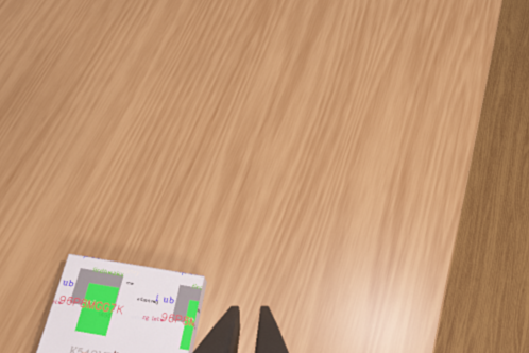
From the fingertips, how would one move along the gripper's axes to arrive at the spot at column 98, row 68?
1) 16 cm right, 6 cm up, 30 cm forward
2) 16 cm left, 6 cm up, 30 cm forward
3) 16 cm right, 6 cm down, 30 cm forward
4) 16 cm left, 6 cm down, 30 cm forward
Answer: 2)
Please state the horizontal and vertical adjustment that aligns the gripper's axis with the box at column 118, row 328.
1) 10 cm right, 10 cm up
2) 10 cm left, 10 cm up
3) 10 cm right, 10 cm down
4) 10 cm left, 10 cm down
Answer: 4)
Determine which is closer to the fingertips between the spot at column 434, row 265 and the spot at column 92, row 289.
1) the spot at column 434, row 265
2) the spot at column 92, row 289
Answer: 2)
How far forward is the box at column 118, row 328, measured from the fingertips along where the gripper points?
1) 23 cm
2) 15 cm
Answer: 2)
